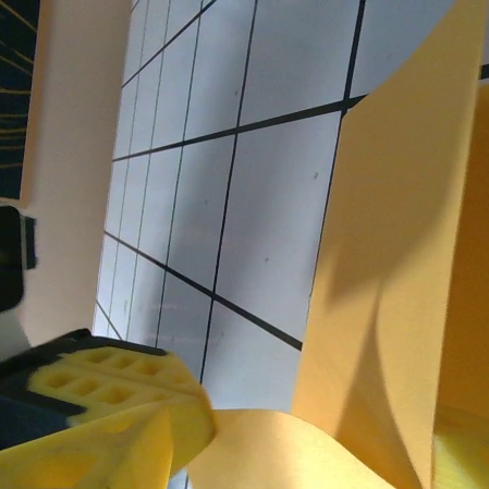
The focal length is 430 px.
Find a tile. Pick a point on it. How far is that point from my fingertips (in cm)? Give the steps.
Where the fingertips would meet: at (281, 424), depth ≈ 9.3 cm
Tile: at (283, 166), depth ≈ 20.5 cm
Ahead = object depth - fingertip depth = 20.5 - 9.3 = 11.2 cm
Right of the fingertips ≈ 0.4 cm
Down from the fingertips ≈ -8.2 cm
Distance = sqrt(ahead^2 + right^2 + down^2) = sqrt(11.2^2 + 0.4^2 + (-8.2)^2) = 13.9 cm
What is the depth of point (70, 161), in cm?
63.7
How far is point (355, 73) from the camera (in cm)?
16.6
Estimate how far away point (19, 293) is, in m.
0.17
